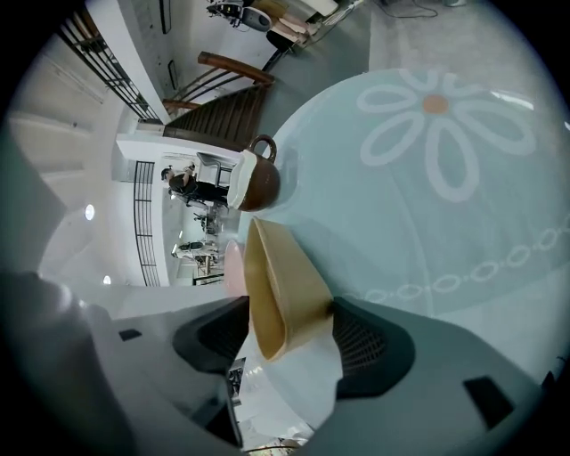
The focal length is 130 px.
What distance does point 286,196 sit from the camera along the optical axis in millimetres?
211

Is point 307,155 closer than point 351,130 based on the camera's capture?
No

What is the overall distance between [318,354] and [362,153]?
239 mm

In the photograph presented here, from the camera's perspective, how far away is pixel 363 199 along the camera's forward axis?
0.364 feet

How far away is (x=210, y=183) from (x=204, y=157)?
0.644 metres

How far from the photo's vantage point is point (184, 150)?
1600 mm

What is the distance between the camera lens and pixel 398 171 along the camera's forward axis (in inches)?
3.33

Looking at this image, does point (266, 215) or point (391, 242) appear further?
point (266, 215)

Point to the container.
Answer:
(275, 286)

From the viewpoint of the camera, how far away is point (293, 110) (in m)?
1.069

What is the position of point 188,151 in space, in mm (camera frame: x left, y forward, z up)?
(1543, 1650, 1237)

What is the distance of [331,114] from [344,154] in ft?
0.229

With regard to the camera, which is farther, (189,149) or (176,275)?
(176,275)

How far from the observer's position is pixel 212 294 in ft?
1.545

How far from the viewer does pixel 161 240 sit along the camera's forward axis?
402.7 cm

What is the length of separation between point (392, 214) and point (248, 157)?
0.202 metres

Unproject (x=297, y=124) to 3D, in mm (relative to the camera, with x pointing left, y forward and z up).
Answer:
(-19, 193, 181)

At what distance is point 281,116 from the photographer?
4.078 ft
